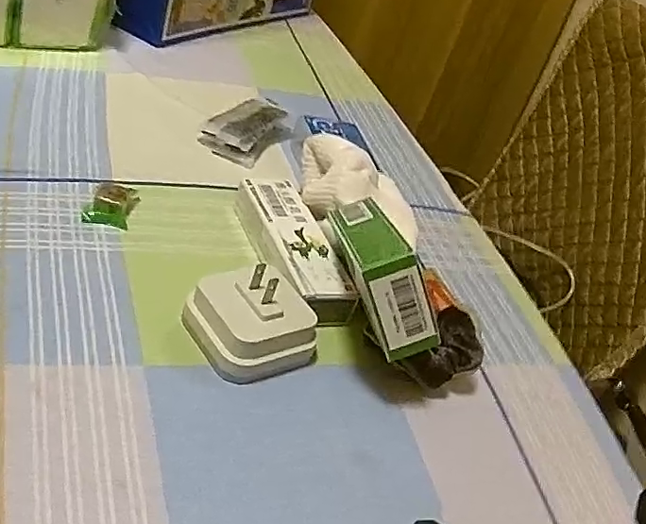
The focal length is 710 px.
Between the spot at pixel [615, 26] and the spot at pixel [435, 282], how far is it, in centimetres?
The distance separating the spot at pixel [435, 282] and the spot at pixel [615, 26] is roughly 70.4 centimetres.
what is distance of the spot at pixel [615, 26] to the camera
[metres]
The spot at pixel [615, 26] is at a depth of 0.947 metres.
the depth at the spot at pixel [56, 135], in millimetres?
From where the picture was taken, the spot at pixel [56, 135] is about 511 millimetres away.
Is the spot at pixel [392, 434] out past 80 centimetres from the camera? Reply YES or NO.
NO
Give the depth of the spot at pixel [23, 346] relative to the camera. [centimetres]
Relative to the camera, the spot at pixel [23, 346] sits at a depth of 34.7 centimetres.
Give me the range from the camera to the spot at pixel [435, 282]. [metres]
The distance between the lens and the spot at pixel [435, 282] is 0.471 metres.
